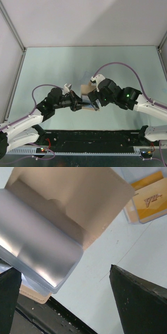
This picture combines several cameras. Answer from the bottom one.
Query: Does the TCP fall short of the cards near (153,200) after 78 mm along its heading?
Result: Yes
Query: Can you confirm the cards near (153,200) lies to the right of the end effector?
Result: Yes
